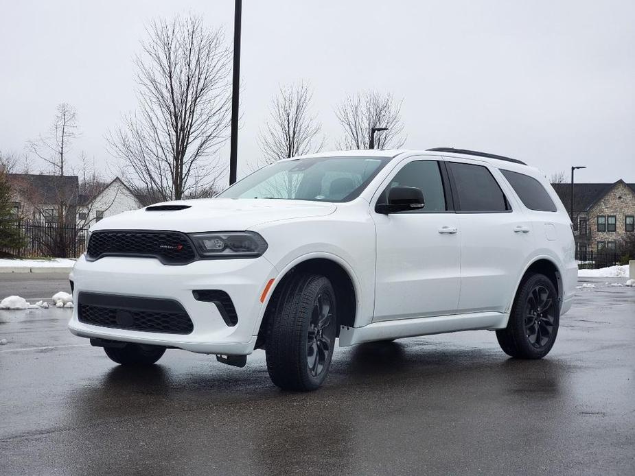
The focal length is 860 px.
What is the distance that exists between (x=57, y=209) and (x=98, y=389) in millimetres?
29564

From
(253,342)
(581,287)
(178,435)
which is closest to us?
(178,435)

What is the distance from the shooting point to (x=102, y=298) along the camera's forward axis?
5988 mm

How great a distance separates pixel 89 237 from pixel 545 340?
14.6ft

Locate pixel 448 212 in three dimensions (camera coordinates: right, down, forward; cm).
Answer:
(114, -22, 744)

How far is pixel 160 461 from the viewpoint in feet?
14.0

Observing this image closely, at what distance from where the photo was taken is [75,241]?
30016 millimetres

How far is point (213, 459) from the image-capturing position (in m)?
4.32

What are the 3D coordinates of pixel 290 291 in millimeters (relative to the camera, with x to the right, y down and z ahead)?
(-192, 371, 5973)

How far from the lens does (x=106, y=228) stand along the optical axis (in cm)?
612

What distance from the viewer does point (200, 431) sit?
492cm

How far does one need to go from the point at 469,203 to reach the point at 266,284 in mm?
2713

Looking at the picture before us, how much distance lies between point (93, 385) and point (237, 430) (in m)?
1.75

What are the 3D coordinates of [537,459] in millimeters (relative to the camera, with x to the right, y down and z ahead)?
(1141, 1149, 4441)

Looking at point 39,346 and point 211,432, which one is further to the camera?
point 39,346

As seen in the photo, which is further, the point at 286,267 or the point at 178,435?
the point at 286,267

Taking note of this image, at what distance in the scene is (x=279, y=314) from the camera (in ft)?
19.3

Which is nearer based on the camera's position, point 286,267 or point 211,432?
point 211,432

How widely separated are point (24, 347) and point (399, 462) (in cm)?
513

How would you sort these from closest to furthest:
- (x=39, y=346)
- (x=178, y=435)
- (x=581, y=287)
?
(x=178, y=435) < (x=39, y=346) < (x=581, y=287)

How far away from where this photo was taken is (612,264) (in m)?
56.9

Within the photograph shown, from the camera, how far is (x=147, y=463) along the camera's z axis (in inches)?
167

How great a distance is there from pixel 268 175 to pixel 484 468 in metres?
4.10
